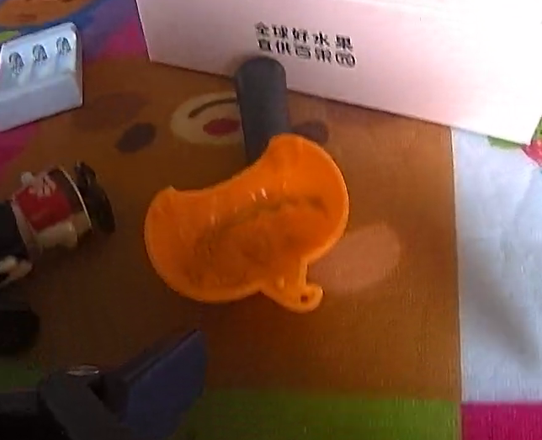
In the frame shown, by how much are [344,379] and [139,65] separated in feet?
0.723

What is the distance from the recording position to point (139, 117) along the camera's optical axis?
0.923 feet

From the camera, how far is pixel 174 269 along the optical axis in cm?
18.2

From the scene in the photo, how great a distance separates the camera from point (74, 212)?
8.27 inches

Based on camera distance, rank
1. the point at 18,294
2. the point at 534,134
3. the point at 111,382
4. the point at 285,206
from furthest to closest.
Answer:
the point at 534,134
the point at 18,294
the point at 285,206
the point at 111,382

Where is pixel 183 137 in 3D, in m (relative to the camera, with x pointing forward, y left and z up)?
(0.263, 0.038, 0.034)

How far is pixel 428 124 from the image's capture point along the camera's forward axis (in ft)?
0.805

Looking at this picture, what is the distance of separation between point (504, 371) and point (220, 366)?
0.078 meters

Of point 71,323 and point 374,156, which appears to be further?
point 374,156

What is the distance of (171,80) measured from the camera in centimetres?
30.5

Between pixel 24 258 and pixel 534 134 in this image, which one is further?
pixel 534 134

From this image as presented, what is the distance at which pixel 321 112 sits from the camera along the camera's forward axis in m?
0.262

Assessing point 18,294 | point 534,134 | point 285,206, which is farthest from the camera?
point 534,134

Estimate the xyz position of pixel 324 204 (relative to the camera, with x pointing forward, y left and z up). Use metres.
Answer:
(0.180, -0.015, 0.005)

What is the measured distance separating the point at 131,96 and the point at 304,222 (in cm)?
15.4

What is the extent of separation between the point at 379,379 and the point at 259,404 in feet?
0.107

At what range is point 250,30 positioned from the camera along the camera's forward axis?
0.268 m

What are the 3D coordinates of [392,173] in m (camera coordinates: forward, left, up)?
(0.227, -0.044, 0.017)

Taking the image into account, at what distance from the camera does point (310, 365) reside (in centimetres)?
17.0

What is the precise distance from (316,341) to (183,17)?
0.178 metres

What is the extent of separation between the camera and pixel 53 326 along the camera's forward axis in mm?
194

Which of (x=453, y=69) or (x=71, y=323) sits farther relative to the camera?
(x=453, y=69)

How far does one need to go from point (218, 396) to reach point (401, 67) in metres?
0.143
